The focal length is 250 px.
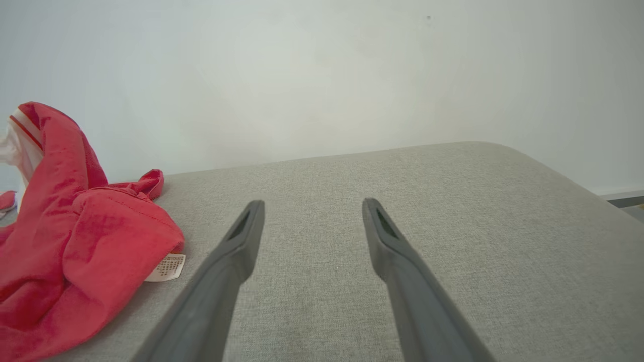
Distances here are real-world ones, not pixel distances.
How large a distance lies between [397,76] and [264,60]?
0.897ft

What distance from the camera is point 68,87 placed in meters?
0.509

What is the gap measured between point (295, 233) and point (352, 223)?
61 millimetres

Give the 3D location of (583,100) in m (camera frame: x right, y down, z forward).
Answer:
(0.583, -0.224, 0.523)

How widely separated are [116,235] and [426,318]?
25.5cm

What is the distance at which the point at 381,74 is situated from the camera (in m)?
0.508

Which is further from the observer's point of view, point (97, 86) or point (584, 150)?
point (584, 150)

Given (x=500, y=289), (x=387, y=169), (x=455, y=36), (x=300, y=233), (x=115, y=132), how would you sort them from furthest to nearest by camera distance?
(x=115, y=132)
(x=455, y=36)
(x=387, y=169)
(x=300, y=233)
(x=500, y=289)

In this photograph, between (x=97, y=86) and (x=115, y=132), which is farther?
(x=115, y=132)

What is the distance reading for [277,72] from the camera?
504mm

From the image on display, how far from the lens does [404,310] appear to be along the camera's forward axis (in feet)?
0.227

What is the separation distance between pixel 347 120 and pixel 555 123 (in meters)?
0.481

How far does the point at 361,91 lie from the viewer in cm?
52.3

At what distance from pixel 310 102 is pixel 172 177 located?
0.311 meters

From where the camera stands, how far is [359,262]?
216 mm

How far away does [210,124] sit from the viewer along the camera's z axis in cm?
55.6

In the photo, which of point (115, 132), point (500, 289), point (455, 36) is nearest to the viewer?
point (500, 289)

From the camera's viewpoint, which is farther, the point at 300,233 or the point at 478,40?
the point at 478,40

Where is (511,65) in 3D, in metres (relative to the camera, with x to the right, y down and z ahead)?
(0.389, -0.280, 0.494)

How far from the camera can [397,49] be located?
0.484 metres

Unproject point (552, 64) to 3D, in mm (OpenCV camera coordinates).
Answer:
(477, -285, 490)

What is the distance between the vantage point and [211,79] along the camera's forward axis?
510mm

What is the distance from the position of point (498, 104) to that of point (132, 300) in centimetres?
70.6
